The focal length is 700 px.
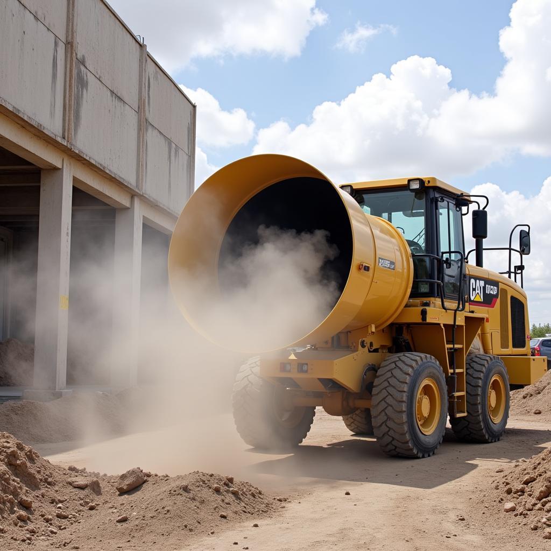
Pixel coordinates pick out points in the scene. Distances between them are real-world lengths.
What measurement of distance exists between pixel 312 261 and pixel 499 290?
4255mm

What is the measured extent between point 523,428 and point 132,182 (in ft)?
30.1

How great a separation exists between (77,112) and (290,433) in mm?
7215

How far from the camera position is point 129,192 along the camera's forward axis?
15195 millimetres

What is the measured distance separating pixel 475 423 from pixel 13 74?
8.33 m

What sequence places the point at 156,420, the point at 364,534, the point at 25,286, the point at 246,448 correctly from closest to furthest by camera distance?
the point at 364,534, the point at 246,448, the point at 156,420, the point at 25,286

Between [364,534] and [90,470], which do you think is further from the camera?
[90,470]

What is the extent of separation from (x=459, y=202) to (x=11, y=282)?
15.0m

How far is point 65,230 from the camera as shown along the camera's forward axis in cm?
1212

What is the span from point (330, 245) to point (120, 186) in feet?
25.8

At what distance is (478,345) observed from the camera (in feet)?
33.1

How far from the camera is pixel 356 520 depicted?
509 centimetres

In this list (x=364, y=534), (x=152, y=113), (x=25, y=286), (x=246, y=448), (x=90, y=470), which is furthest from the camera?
(x=25, y=286)

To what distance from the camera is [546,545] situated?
4465 millimetres

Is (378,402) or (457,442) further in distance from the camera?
(457,442)

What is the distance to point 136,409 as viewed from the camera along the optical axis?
12195 mm

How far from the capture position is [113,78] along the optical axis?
14.1 m

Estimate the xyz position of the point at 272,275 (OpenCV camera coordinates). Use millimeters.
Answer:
(-33, 3, 7832)

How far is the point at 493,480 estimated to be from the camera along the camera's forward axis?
6.40m

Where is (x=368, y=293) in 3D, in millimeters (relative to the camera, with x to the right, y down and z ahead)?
(970, 188, 7273)

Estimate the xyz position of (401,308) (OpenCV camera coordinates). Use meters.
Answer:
(1.47, 0.38, 8.16)

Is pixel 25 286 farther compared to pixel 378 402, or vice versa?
pixel 25 286

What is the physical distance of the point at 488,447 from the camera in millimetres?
9094
